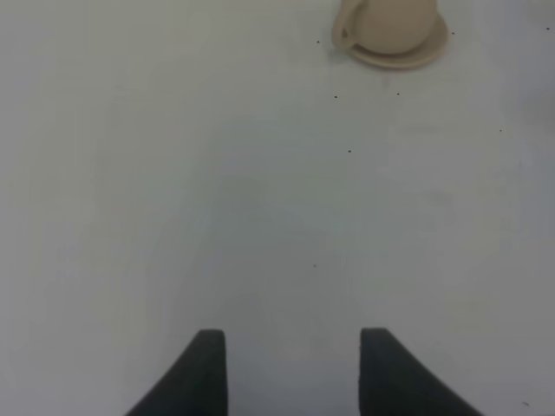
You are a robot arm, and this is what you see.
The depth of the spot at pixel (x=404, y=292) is 38.1 centimeters.
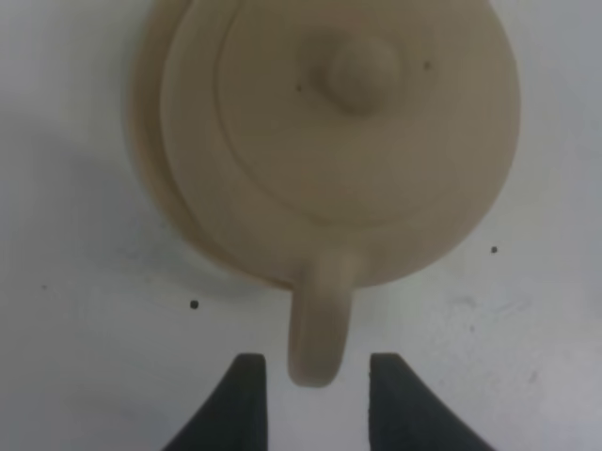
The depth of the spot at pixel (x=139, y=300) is 20.0 centimeters.
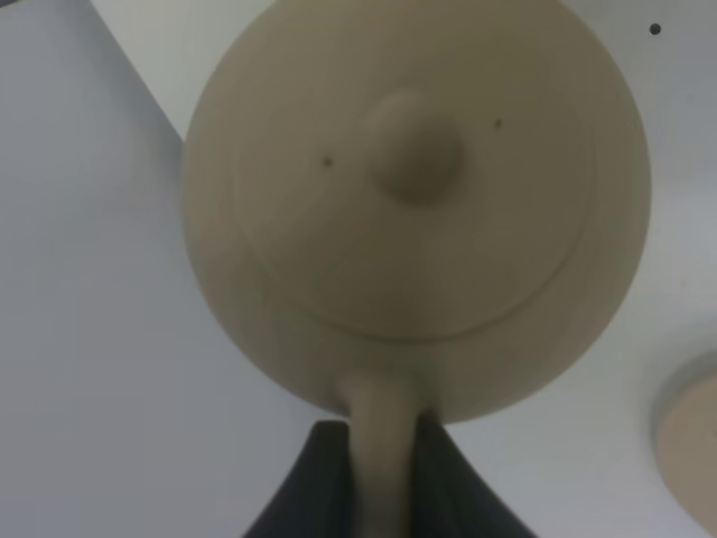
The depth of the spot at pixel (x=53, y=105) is 26.9 centimeters.
